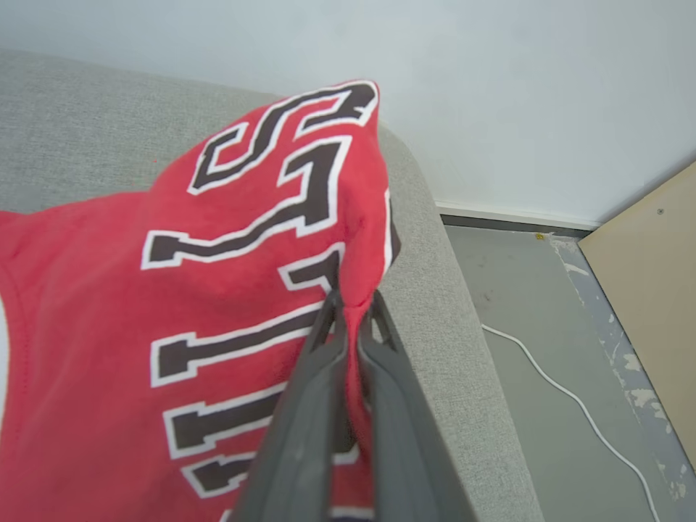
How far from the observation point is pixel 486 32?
462 millimetres

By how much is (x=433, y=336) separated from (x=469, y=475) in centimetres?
9.0

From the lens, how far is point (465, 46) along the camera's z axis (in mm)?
473

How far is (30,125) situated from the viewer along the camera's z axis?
22.2 cm

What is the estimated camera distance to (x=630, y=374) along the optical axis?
678mm

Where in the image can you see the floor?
(525, 304)

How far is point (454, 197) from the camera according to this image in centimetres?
71.9

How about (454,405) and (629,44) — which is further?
(629,44)

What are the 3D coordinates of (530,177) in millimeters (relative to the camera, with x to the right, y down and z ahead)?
(363, -167, 699)

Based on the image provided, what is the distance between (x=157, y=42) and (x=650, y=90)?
0.723 metres

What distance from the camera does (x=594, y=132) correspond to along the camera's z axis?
0.617 m

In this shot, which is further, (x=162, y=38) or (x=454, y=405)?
(x=162, y=38)

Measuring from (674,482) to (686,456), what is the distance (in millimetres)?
88

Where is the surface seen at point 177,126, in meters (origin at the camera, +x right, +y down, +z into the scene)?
(-0.123, -0.097, 0.265)

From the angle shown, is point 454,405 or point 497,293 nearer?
point 454,405

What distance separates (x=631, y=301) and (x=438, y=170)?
560 mm

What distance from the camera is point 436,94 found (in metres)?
0.526

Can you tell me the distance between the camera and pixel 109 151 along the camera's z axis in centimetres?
23.0

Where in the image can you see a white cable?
(554, 383)
